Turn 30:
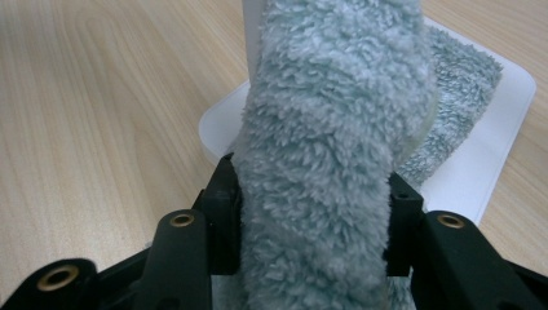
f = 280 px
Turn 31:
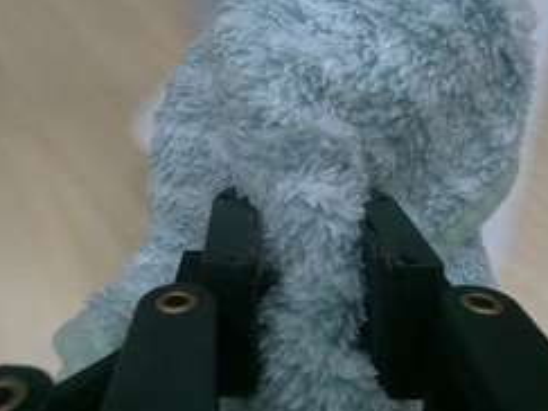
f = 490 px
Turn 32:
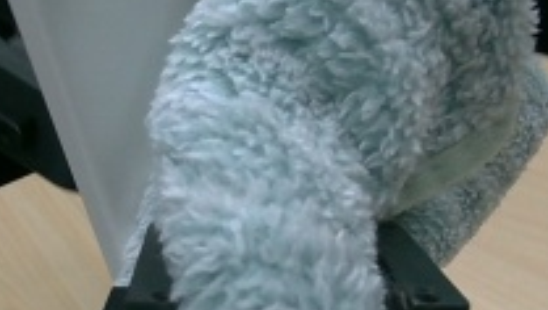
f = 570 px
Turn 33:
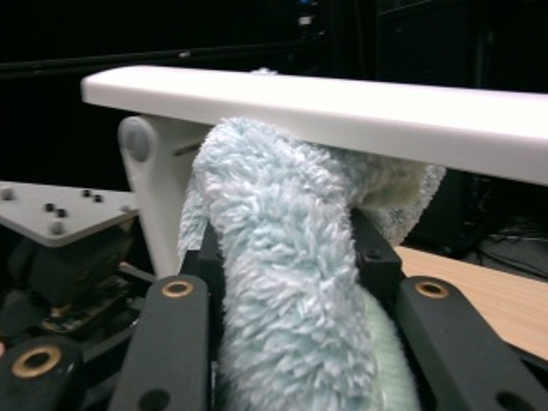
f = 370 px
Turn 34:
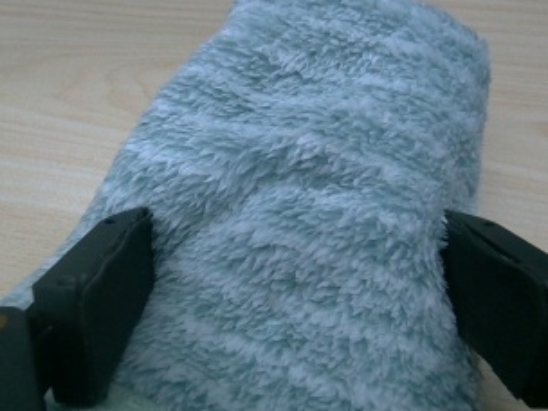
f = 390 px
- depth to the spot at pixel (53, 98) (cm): 16
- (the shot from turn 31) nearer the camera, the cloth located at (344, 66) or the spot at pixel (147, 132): cloth located at (344, 66)
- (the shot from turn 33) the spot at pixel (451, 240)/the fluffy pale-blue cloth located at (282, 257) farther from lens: spot at pixel (451, 240)
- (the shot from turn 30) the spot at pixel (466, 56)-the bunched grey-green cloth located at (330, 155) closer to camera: bunched grey-green cloth located at (330, 155)
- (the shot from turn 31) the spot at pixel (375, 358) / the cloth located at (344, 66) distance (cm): 5
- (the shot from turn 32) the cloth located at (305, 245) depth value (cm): 7
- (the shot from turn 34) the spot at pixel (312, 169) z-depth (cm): 9
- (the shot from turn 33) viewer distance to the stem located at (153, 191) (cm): 13
